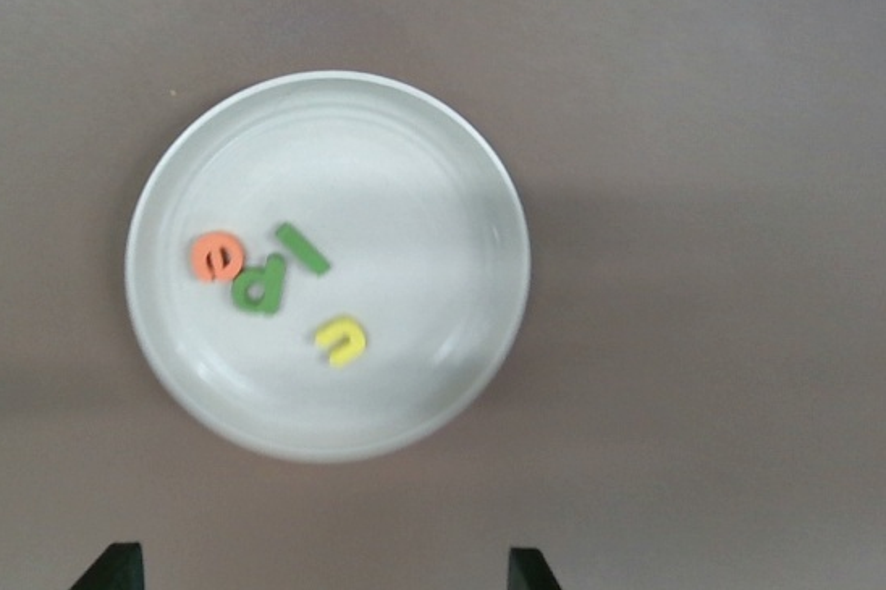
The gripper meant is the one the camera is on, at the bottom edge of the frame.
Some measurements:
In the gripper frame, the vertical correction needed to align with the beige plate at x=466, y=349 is 29 mm up.
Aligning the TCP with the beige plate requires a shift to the right.
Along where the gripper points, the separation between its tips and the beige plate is 187 mm.
